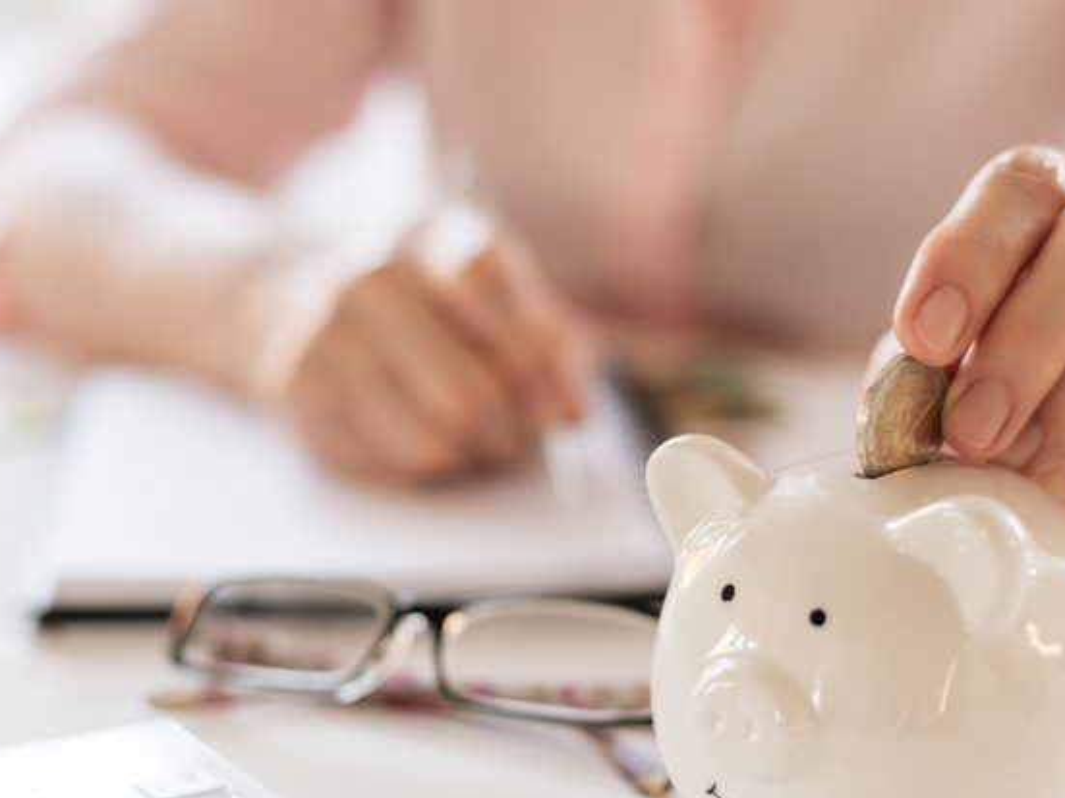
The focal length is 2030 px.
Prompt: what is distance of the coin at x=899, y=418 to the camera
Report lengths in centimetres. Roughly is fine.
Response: 38 centimetres

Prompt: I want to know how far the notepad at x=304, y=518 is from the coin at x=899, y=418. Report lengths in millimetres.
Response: 244 millimetres

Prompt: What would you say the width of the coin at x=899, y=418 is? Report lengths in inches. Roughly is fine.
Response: 1 inch

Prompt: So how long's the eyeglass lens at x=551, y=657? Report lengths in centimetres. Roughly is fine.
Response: 5 centimetres

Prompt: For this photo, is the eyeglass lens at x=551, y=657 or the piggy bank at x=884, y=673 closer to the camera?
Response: the piggy bank

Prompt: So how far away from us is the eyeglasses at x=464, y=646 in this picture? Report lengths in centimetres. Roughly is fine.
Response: 52 centimetres

